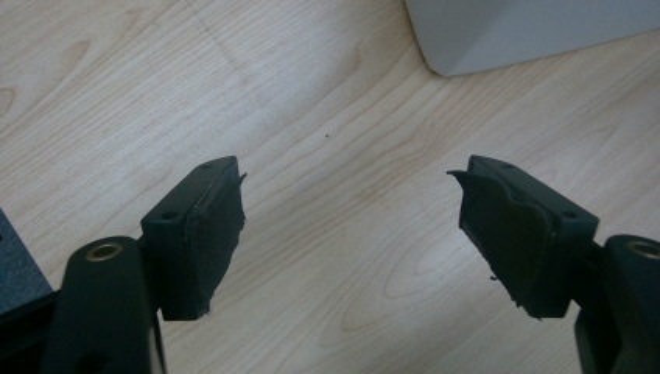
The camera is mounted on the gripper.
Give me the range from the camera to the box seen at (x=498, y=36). 6 in
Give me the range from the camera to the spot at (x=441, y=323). 8 in
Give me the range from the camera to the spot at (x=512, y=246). 3 in
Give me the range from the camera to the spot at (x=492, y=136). 8 in
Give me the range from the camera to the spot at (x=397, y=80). 8 in
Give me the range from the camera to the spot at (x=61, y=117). 8 in
